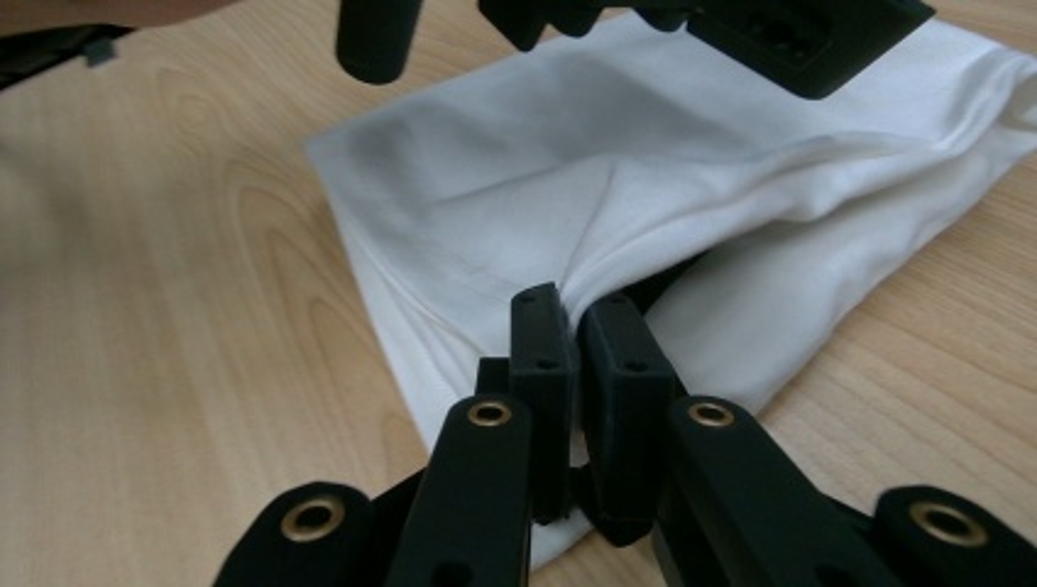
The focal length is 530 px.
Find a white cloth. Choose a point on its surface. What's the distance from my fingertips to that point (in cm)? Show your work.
Where the fingertips would meet: pixel (559, 324), depth: about 11.2 cm
White cloth: pixel (610, 155), depth: about 16.5 cm
Forward = object depth - fingertip depth = 16.5 - 11.2 = 5.3 cm
Right of the fingertips: about 2.0 cm
Down from the fingertips: about -4.9 cm
Total distance = sqrt(forward^2 + right^2 + down^2) = sqrt(5.3^2 + 2.0^2 + (-4.9)^2) = 7.5 cm
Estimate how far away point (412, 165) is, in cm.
19.1
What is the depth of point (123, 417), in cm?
17.3
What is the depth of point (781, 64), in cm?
10.6
